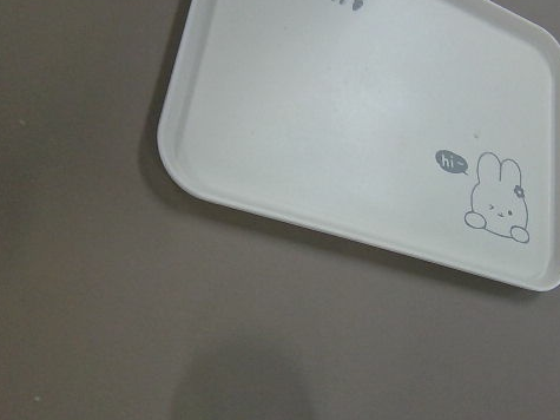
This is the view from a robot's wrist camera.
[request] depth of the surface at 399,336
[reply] 34.6 cm
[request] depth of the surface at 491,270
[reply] 38.2 cm
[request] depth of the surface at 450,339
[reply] 36.0 cm
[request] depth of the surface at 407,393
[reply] 34.0 cm
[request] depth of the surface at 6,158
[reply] 28.7 cm
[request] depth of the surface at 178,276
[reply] 30.5 cm
